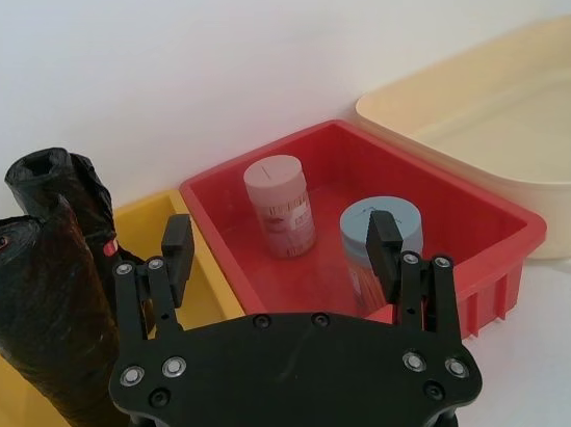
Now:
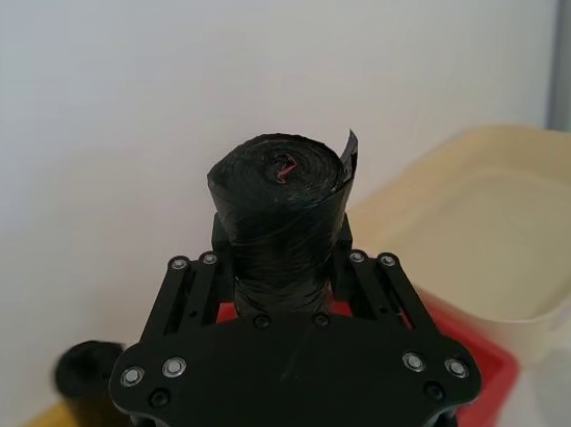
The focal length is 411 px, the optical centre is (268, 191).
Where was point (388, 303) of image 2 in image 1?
on the gripper
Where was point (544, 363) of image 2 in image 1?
out of view
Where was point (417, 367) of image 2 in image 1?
on the gripper
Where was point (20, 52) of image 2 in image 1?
out of view
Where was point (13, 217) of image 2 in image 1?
out of view
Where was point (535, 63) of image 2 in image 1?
out of view
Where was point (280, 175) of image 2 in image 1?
moved
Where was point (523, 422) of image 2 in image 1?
[549, 308]
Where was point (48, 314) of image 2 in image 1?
[38, 136]
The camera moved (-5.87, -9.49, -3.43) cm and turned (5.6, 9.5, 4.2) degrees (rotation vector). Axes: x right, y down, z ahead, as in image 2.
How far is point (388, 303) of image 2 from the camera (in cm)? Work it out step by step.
Match in image 1: it moves with the camera, so can't triangulate
Depth by eye ≈ 14.0 cm
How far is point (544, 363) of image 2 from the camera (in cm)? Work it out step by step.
Match in image 1: out of view, so can't triangulate
Depth by eye ≈ 37.6 cm
